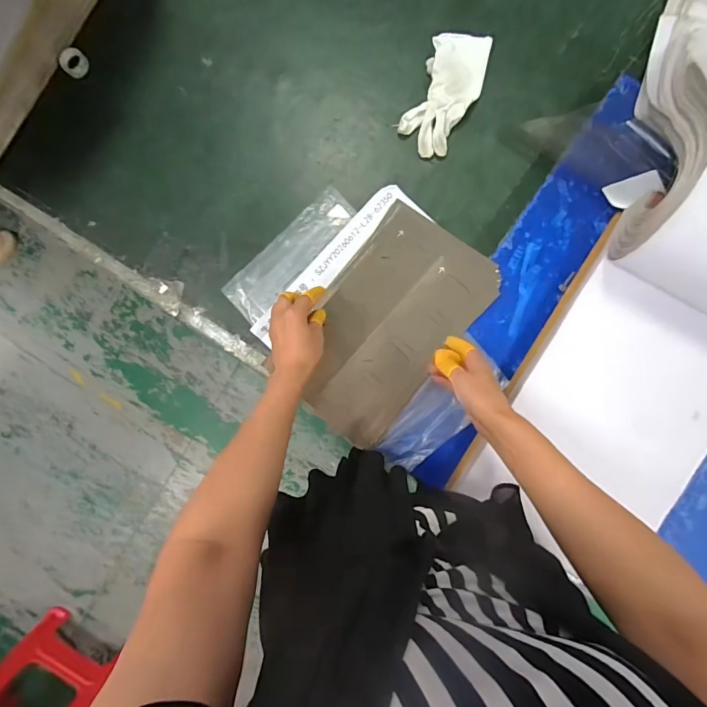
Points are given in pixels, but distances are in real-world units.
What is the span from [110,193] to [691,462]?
0.91 metres

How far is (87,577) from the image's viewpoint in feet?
4.70

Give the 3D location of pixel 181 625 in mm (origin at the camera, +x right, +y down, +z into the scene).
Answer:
(-109, 173, 258)

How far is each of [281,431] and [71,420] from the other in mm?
1428

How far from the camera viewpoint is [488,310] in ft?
1.90

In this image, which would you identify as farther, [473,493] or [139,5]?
[139,5]

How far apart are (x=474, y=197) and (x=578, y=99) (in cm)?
20.3

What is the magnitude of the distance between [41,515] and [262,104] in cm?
160.9

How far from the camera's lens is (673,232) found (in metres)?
0.57

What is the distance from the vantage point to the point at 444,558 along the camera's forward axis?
1.155ft

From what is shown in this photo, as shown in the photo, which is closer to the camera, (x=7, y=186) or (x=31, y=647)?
(x=7, y=186)

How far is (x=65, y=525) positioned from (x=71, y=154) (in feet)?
4.75

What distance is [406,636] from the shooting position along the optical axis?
20.4 centimetres

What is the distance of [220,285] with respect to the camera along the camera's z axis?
0.60 m

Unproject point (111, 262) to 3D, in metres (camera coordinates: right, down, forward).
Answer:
(-0.365, -0.138, 0.612)

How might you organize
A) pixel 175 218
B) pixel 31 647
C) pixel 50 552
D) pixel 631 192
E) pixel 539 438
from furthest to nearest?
pixel 50 552
pixel 31 647
pixel 175 218
pixel 631 192
pixel 539 438

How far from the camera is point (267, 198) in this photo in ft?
1.95

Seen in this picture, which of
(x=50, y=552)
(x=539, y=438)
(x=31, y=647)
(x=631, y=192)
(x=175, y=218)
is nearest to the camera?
(x=539, y=438)

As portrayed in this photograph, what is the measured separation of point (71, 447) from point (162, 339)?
20.31 inches

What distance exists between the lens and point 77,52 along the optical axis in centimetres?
61.0

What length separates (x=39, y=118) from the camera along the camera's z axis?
621 mm

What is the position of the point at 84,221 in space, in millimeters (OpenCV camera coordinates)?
(-408, -199, 614)

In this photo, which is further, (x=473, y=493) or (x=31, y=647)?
(x=31, y=647)
